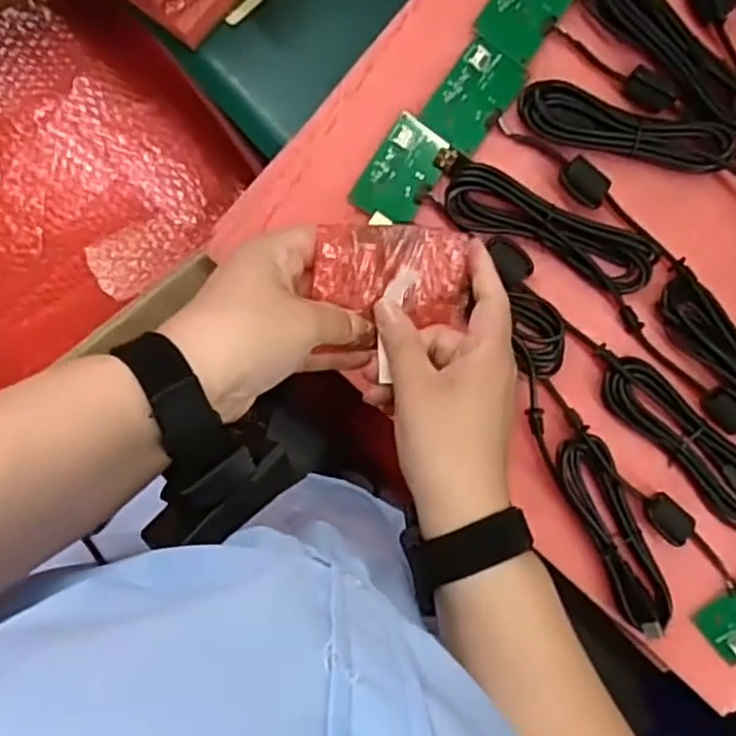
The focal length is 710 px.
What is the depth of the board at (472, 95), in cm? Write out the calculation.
Edges: (506, 55), (444, 140)
True span ~ 7.1 cm
Apparent span = sqrt((506 - 444)**2 + (140 - 55)**2) = 105 px
Depth = focal length * true span / apparent span = 710 * 7.1 / 105 = 48.0 cm
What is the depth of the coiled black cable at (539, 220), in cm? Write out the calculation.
Edges: (446, 186), (651, 274)
True span ~ 14.9 cm
Apparent span = sqrt((651 - 446)**2 + (274 - 186)**2) = 223 px
Depth = focal length * true span / apparent span = 710 * 14.9 / 223 = 47.4 cm
